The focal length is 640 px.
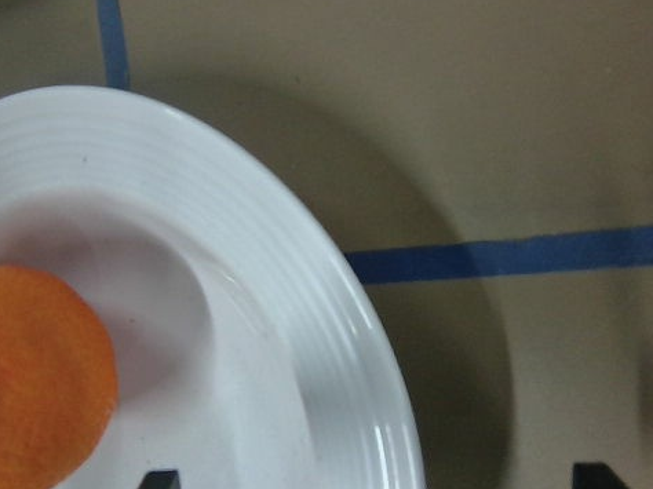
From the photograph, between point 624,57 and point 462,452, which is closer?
point 624,57

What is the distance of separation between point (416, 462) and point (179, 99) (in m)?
0.133

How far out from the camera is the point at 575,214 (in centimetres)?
16.3

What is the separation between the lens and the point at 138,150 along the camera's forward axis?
0.590 ft

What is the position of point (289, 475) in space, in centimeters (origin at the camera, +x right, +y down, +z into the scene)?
(-1.1, 7.0, 19.2)

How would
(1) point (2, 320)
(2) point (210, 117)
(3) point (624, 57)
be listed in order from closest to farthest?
(3) point (624, 57), (1) point (2, 320), (2) point (210, 117)

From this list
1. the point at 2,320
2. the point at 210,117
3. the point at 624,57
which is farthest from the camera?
the point at 210,117

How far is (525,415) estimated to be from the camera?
0.173 meters

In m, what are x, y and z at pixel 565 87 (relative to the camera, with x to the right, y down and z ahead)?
(0.060, -0.039, 0.161)

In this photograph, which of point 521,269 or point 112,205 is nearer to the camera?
point 521,269

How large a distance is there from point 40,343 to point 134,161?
0.057 metres

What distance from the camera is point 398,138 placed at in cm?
18.0

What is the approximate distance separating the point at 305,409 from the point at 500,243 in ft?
0.226

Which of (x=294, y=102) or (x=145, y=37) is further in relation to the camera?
(x=145, y=37)

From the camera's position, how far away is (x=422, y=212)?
179 mm

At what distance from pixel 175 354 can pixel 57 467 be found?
4.9 cm

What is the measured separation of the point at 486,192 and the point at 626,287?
0.042 metres

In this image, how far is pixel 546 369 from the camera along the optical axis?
17.0 cm

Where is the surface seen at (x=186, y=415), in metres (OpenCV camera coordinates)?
(-0.047, 0.057, 0.214)

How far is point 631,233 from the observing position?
158 millimetres

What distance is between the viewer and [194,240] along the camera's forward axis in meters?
0.183

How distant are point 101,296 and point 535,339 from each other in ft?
0.468

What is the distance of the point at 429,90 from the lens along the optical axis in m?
0.175
